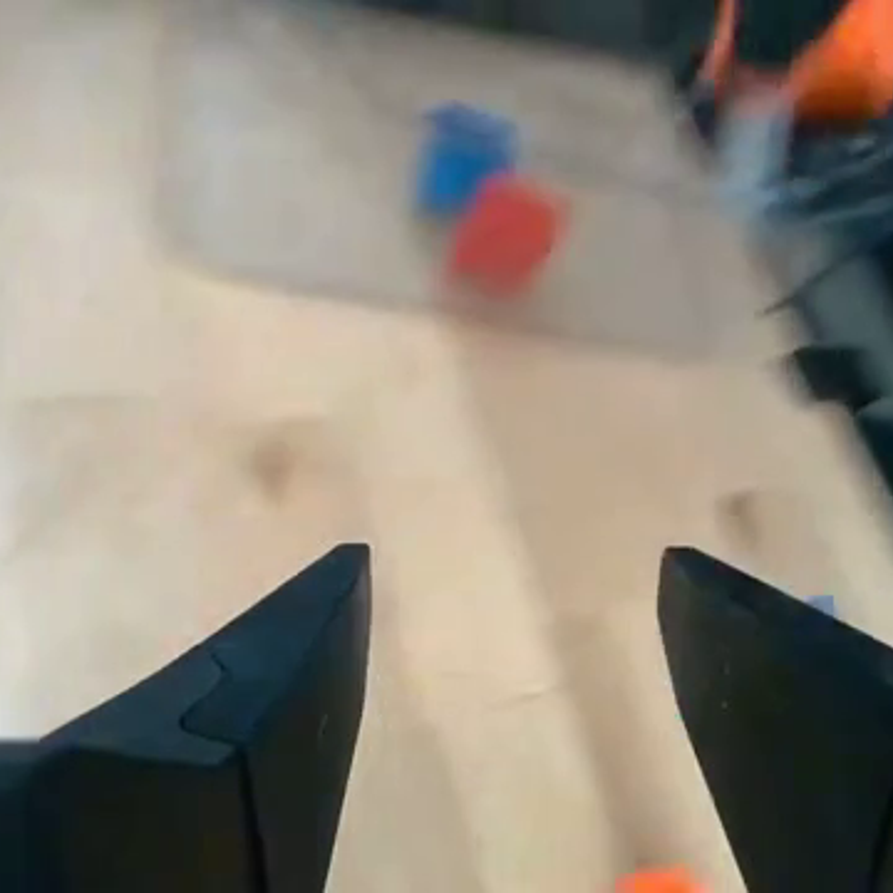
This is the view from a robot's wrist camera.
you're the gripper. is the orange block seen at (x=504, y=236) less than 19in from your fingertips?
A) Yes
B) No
A) Yes
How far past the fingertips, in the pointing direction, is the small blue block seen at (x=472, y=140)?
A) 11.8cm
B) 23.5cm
B) 23.5cm
